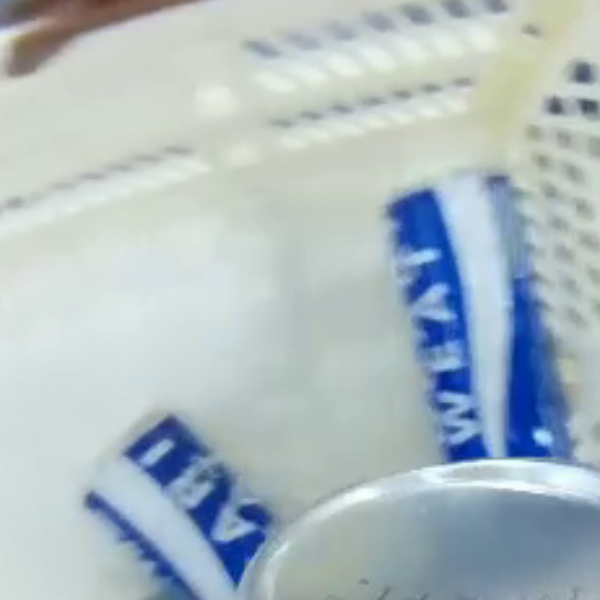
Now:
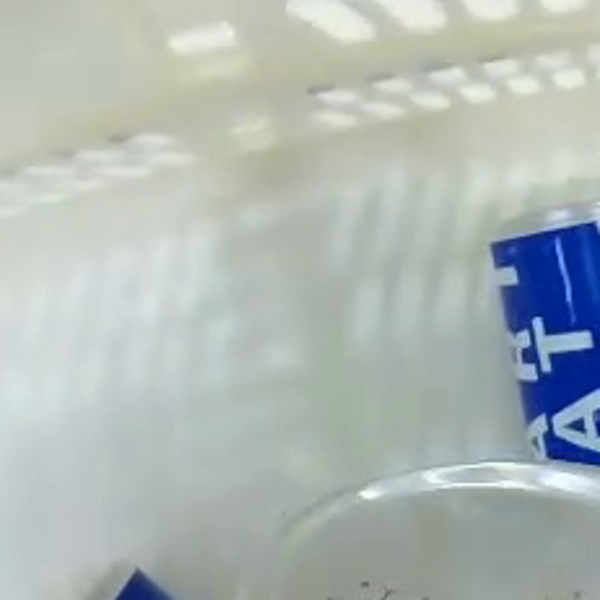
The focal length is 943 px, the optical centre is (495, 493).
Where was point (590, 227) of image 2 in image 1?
[430, 193]
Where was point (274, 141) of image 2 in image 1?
[257, 160]
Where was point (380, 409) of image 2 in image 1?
[324, 320]
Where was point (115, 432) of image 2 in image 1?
[161, 338]
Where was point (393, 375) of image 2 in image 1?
[331, 299]
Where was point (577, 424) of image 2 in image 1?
[430, 308]
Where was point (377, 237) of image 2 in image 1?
[320, 216]
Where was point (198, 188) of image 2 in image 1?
[212, 190]
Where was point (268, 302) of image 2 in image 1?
[255, 257]
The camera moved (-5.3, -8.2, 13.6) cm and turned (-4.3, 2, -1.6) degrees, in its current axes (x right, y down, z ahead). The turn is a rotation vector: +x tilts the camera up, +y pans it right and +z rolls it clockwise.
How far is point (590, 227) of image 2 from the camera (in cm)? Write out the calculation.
In image 1: (430, 193)
Lens distortion: too large to triangulate
Depth ≈ 19.6 cm
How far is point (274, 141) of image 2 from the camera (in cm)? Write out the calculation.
In image 1: (257, 160)
Lens distortion: too large to triangulate
Depth ≈ 22.4 cm
